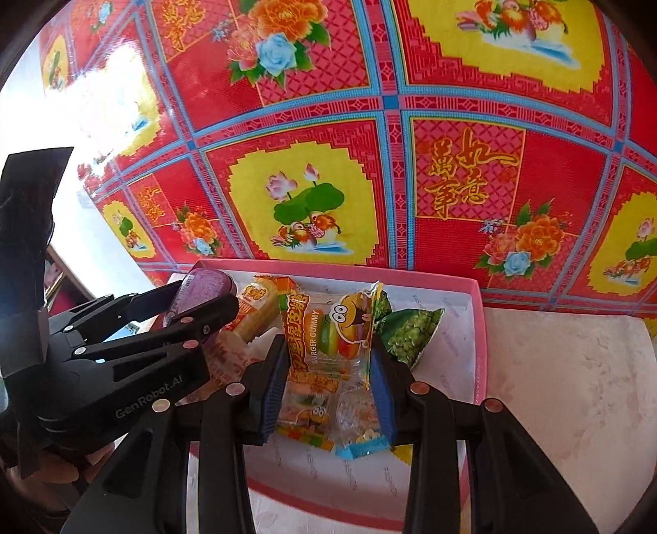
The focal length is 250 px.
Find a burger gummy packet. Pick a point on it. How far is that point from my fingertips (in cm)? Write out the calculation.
Where the fingertips would meet: at (331, 344), depth ≈ 12.9 cm
Burger gummy packet: at (327, 329), depth ≈ 10.5 cm
Forward = object depth − fingertip depth = 10.5 − 12.9 = -2.4 cm
Right of the fingertips ≈ -0.2 cm
Down from the fingertips ≈ -1.4 cm
Total distance = √(forward² + right² + down²) = √((-2.4)² + (-0.2)² + (-1.4)²) = 2.8 cm
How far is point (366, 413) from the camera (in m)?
0.123
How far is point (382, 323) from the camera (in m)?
0.164
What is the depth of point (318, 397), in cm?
14.6
